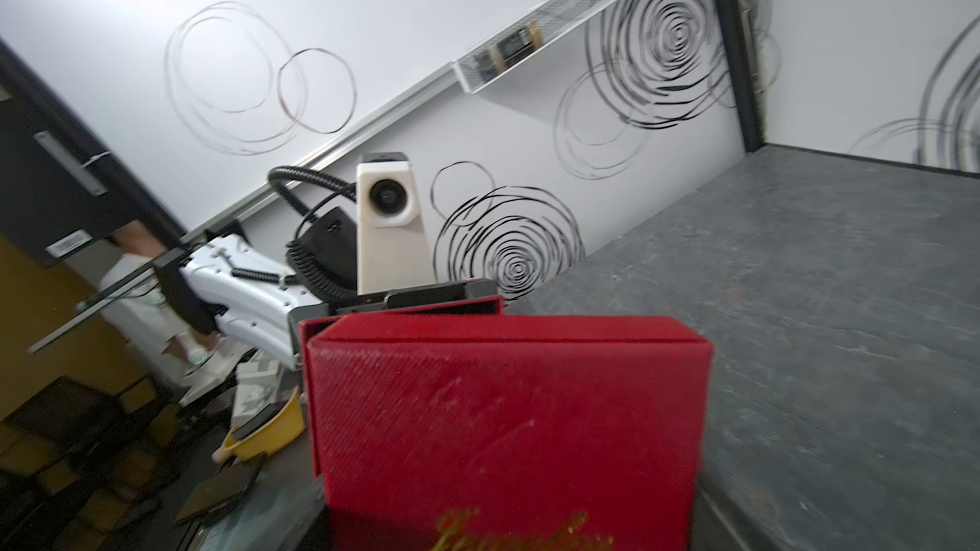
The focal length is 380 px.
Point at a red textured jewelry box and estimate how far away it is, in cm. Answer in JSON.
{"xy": [506, 436], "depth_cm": 7.7}
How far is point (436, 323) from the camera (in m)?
0.083
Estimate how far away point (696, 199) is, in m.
0.705
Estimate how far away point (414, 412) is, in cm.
7.6
